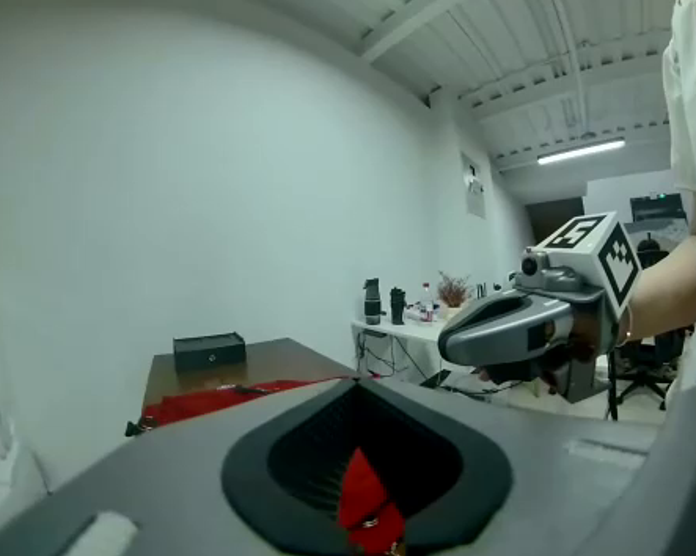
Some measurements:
Q: distance between the point at column 366, row 98 and the bag @ column 233, row 399? No need to be exact. 188 cm.
When you look at this photo, can you tell me which of the two, the point at column 366, row 98 or the bag @ column 233, row 399, is positioned farther away from the camera that took it? The point at column 366, row 98.
quick q: the point at column 263, row 208 under 180 cm from the cam? Yes or no? Yes.
Looking at this photo, what's the depth of the point at column 335, row 231? No need to be exact. 127 cm.
